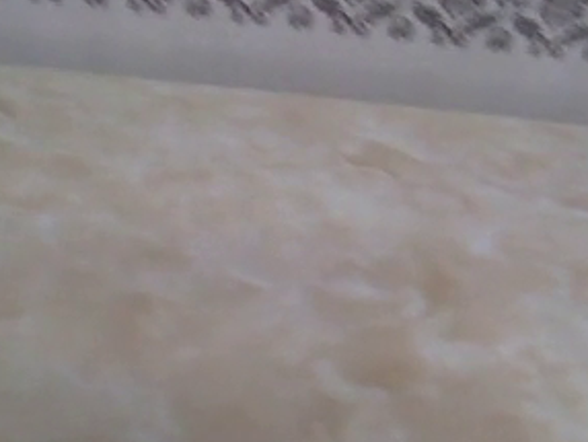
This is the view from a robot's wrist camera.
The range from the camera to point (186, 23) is 48 centimeters.
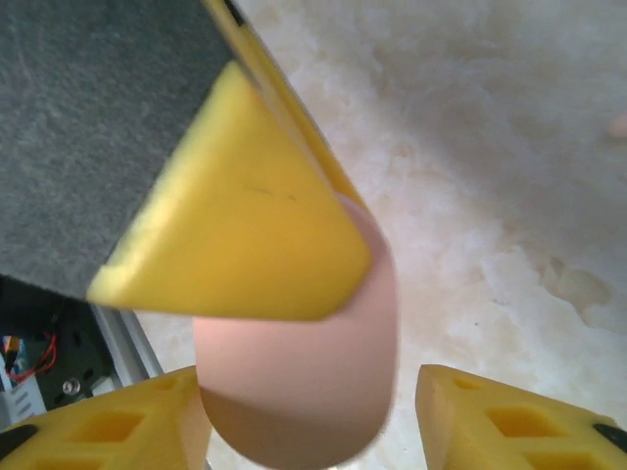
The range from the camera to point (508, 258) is 26 centimeters.
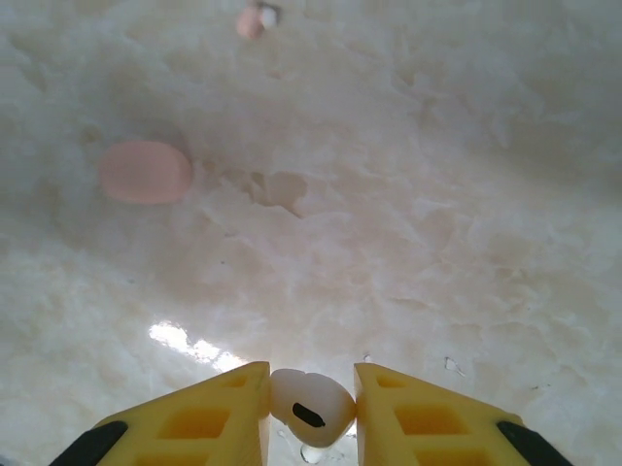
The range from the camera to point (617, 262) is 23 centimeters.
